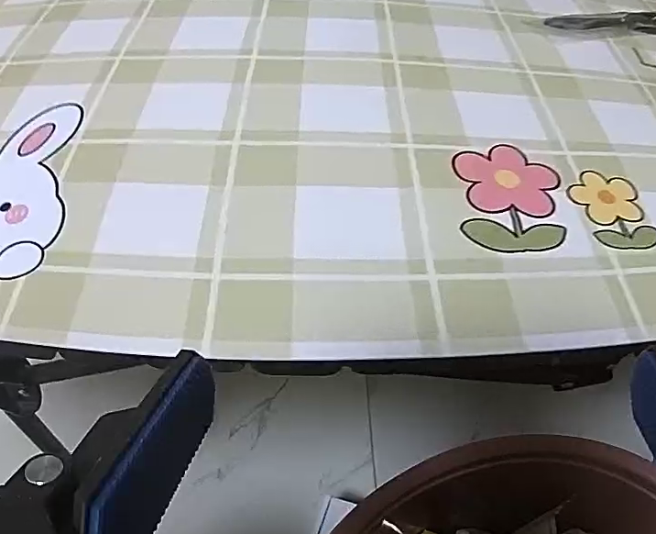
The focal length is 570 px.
**In three-dimensional space, how far apart are point x=300, y=76 and point x=599, y=8, in mm? Roughly is fine.**
~213 millimeters

**Give me the direct distance from point x=316, y=262 to point x=612, y=141. (in mm) Roughly is fine.**
roughly 141 millimeters

**Give the depth of point x=599, y=8 relative to the camera. (in mm) Roughly is fine.**
Its depth is about 302 millimeters.

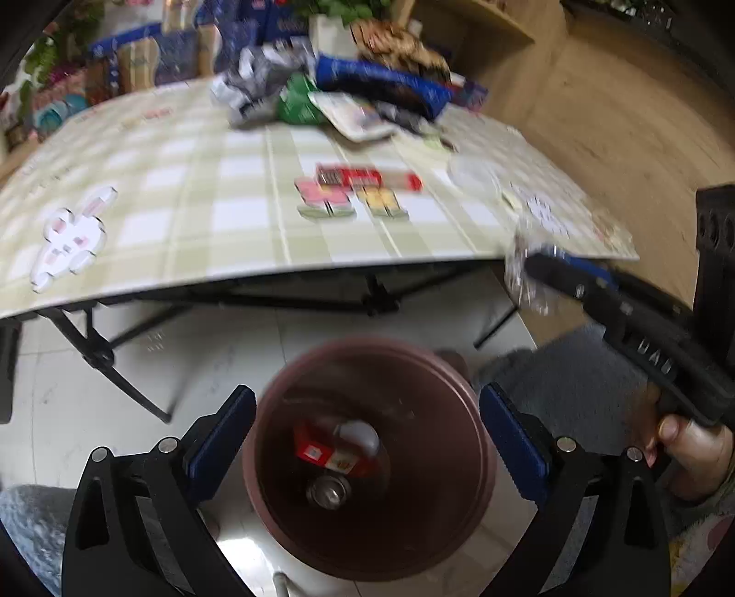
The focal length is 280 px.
**In three-dimensional space, how far apart are point x=308, y=186 and point x=345, y=315, in mm? Roughly is fine.**
~546 millimeters

**Give me the direct distance from point x=548, y=258 to point x=314, y=163. (in mm) Roughly is fine.**
roughly 185 millimeters

**Give the depth of point x=548, y=258 relative to the camera. (in mm) Roughly is fine.**
Its depth is about 133 millimeters.

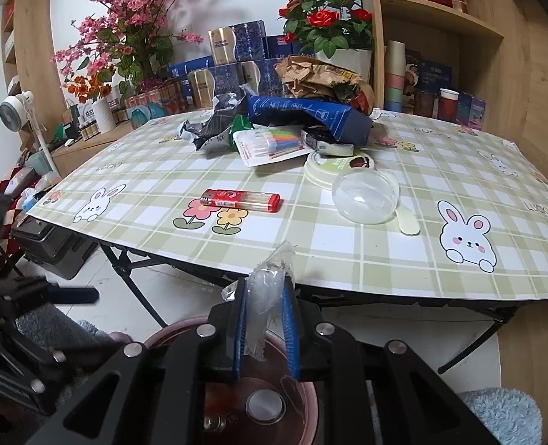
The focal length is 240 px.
**In three-dimensional space, how far apart are point x=410, y=314 and point x=270, y=424, in mm? Roughly is fine.**
~503 millimeters

**Give me the direct distance from point x=87, y=185 to point x=402, y=74. (in mm) Roughly is fine.**
roughly 819 millimeters

**Give the depth of point x=87, y=185 relative to the camera. (in mm) Roughly is fine.**
Its depth is about 349 millimeters.

